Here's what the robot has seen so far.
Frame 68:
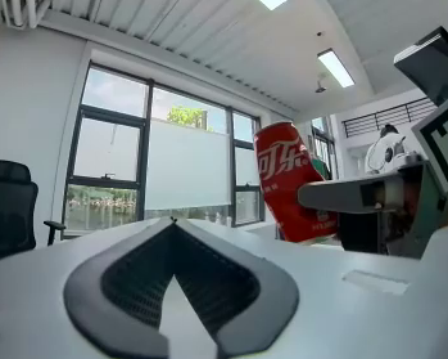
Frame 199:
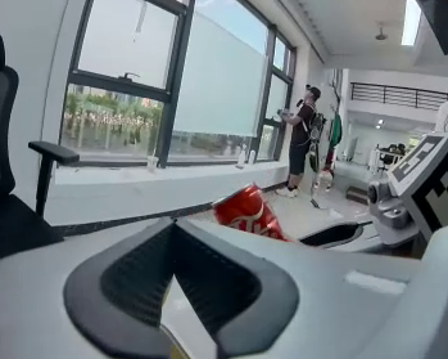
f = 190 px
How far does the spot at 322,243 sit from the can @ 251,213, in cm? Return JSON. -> {"estimate_cm": 10}
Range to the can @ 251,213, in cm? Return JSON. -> {"estimate_cm": 20}
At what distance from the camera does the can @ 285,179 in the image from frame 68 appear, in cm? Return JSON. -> {"estimate_cm": 24}
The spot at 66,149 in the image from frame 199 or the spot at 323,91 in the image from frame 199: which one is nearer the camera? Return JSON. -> {"estimate": "spot at 66,149 in the image from frame 199"}
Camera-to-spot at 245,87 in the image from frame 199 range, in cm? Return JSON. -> {"estimate_cm": 236}
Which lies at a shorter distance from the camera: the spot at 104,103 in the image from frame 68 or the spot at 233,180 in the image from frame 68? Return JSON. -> {"estimate": "spot at 104,103 in the image from frame 68"}
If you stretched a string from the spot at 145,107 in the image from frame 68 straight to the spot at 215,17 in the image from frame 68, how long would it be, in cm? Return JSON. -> {"estimate_cm": 144}
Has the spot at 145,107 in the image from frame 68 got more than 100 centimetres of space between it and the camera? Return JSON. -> {"estimate": true}
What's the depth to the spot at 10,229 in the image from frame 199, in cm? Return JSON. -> {"estimate_cm": 40}
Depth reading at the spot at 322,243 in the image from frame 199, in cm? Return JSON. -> {"estimate_cm": 22}
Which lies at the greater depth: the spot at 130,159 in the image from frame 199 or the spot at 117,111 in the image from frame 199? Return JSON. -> {"estimate": "spot at 130,159 in the image from frame 199"}
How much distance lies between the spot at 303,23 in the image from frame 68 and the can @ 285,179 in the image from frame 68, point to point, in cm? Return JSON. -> {"estimate_cm": 253}
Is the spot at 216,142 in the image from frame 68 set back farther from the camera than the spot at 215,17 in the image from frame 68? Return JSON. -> {"estimate": true}
